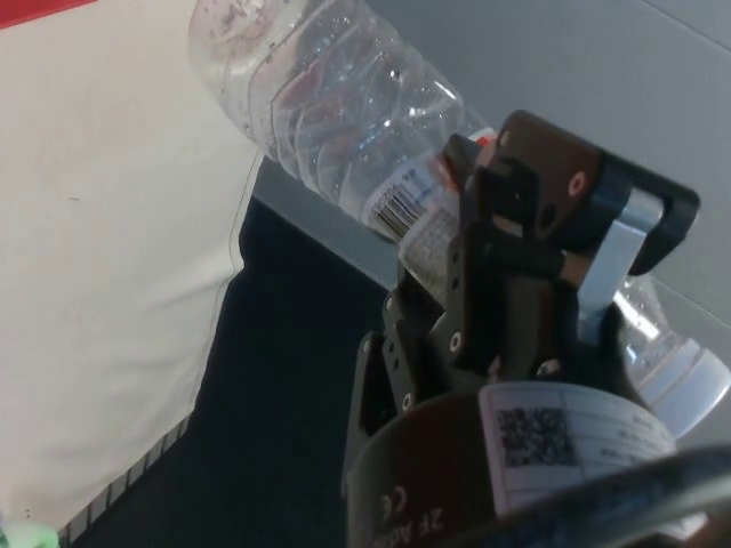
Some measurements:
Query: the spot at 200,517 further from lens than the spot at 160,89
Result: yes
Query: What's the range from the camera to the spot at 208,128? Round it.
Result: 26 inches
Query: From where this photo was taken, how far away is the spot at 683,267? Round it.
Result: 48 inches
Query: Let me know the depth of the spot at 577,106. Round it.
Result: 45 inches
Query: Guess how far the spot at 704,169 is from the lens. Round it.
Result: 43 inches
